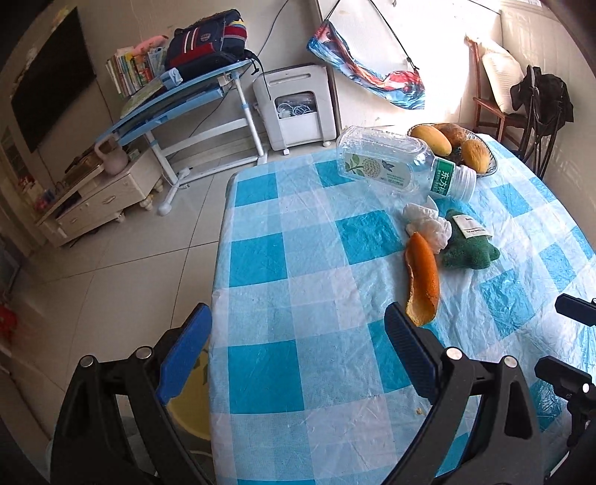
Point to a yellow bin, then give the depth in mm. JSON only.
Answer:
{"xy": [194, 410], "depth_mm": 315}

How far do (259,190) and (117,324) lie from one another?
937 millimetres

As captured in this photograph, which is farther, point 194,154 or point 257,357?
point 194,154

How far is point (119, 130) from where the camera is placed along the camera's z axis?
74.7cm

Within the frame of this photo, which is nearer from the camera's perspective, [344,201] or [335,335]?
[335,335]

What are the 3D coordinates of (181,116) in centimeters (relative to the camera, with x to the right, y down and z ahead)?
(-70.9, -77.2, 113.7)

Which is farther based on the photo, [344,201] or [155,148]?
[155,148]

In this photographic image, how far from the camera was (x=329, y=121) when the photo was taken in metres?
1.07

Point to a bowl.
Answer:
[491,169]

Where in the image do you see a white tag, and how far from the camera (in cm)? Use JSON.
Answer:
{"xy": [471, 226], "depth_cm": 16.5}

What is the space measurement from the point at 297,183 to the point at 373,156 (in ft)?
0.34

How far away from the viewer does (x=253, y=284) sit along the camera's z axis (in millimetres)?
203

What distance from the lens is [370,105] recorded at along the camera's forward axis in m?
0.99

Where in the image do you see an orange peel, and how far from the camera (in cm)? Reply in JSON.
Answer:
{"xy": [423, 278], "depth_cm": 15.7}

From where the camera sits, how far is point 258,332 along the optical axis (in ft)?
0.56

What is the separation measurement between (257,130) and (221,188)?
0.39 meters

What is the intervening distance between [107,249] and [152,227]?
1.385 ft

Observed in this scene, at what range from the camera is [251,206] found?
0.892 feet

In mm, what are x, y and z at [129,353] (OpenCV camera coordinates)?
(-628, 417, 620)

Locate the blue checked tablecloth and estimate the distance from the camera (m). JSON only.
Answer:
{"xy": [298, 261], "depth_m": 0.211}

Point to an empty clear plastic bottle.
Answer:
(399, 162)

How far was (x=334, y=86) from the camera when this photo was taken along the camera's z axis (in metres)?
0.93

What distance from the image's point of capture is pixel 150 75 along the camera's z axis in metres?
0.81
